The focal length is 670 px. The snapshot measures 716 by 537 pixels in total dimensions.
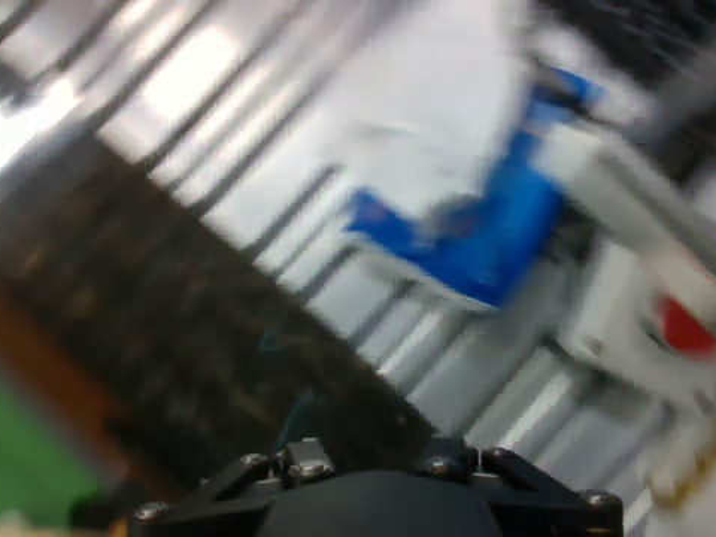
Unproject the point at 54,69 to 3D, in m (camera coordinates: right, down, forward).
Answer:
(-0.171, -0.113, 0.390)

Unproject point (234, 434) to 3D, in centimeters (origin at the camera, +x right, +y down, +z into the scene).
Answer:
(-6.9, 9.3, 38.1)

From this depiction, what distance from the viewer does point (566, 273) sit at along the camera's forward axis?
1.264 ft

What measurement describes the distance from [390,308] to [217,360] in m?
0.10

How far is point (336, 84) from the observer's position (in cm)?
39.4

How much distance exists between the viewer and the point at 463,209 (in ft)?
1.24

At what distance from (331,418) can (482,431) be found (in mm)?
86

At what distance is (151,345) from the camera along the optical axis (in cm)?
38.1

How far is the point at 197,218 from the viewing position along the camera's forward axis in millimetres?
389

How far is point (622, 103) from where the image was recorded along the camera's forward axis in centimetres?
38.8

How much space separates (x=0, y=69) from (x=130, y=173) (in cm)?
9.3

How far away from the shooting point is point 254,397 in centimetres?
38.4

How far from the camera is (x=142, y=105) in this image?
1.285 feet

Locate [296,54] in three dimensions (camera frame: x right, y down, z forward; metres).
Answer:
(-0.036, -0.125, 0.394)

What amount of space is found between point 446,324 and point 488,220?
0.213 feet

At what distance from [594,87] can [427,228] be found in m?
0.13

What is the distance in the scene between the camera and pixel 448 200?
385 mm

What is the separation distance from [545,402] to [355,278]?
0.428 ft
